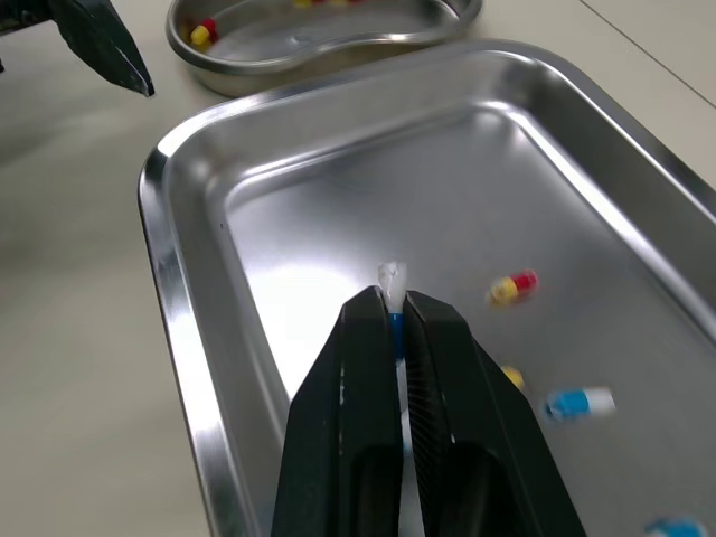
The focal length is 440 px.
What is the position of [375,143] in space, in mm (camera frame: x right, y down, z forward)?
(10, -65, 223)

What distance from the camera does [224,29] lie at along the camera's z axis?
27.1 cm

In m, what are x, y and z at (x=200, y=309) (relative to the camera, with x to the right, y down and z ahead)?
(-0.055, 0.014, 0.155)

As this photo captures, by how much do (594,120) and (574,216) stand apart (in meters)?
0.046

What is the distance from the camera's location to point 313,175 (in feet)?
0.695

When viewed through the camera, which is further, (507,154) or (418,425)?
(507,154)

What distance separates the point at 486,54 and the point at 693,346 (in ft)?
0.546

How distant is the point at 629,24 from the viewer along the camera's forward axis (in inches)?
11.09

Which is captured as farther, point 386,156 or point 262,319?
point 386,156

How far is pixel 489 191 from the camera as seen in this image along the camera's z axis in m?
0.209

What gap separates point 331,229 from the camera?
195mm

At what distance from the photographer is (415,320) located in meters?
0.085

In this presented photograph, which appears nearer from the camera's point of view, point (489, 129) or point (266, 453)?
point (266, 453)

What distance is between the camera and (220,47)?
26.0 centimetres

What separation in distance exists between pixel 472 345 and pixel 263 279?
0.122 meters

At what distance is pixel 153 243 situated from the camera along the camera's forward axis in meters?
0.163

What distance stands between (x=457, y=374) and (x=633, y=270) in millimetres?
158

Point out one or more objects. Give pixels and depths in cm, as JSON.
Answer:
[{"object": "blue-white capsule", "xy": [392, 278], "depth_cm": 10.2}]
